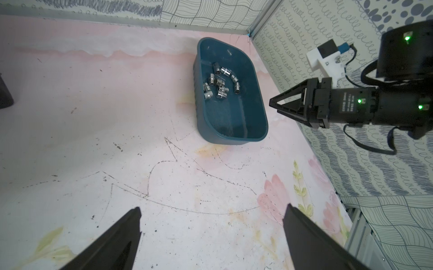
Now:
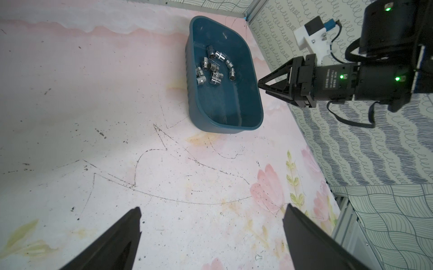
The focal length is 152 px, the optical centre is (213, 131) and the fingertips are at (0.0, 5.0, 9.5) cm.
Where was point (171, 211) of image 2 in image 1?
[182, 221]
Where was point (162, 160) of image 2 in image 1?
[173, 171]
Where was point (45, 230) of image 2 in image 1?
[69, 236]
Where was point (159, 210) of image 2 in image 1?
[170, 219]
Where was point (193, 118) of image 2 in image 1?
[201, 131]
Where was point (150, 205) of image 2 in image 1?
[162, 214]
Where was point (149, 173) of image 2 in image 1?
[161, 184]
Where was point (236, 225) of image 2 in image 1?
[244, 235]
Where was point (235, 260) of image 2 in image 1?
out of view
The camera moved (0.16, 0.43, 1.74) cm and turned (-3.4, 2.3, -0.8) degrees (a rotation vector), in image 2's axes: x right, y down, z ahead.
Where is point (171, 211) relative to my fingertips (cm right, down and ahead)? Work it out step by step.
Match in image 1: (182, 221)
Lens distortion: small
Without the rotation = (182, 221) rotated by (3.4, -2.3, 0.8) degrees = (176, 209)
Disparity in x = 176 − 171 = 5 px, too small to triangulate
Depth ≈ 24.7 cm
Right of the camera ≈ -6.7 cm
Down from the camera ≈ 12.3 cm
Offset = (right, down, depth) − fingertips = (-6.7, 12.3, 24.7) − (0.0, 5.0, 9.5) = (-6.7, 7.3, 15.2) cm
Between the fingers? no
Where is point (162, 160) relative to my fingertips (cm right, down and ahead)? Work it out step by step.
Match in image 1: (173, 171)
Lens distortion: small
Without the rotation = (173, 171) rotated by (3.4, -2.3, 0.8) degrees = (167, 161)
Disparity in x = 167 − 162 = 5 px, too small to triangulate
Depth ≈ 26.5 cm
Right of the camera ≈ -8.8 cm
Down from the camera ≈ 4.7 cm
Offset = (right, down, depth) − fingertips = (-8.8, 4.7, 26.5) − (0.0, 5.0, 9.5) = (-8.8, -0.3, 17.0) cm
Between the fingers? no
